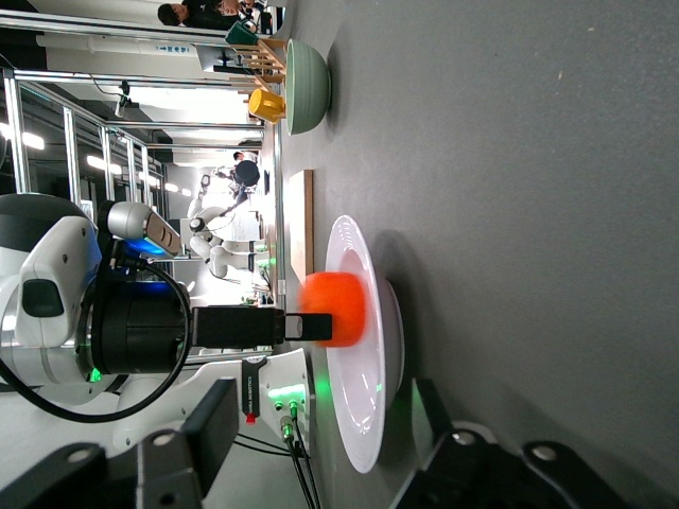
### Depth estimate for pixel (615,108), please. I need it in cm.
I'd say 13.5 centimetres.

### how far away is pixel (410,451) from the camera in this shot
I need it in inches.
It's roughly 12.6 inches from the lens.

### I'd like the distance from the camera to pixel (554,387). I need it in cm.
About 16.5 centimetres.

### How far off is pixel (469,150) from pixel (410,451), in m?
Approximately 0.233 metres.

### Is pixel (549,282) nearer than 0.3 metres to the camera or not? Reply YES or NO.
YES

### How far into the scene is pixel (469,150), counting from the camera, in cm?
Estimated at 22.4 centimetres.

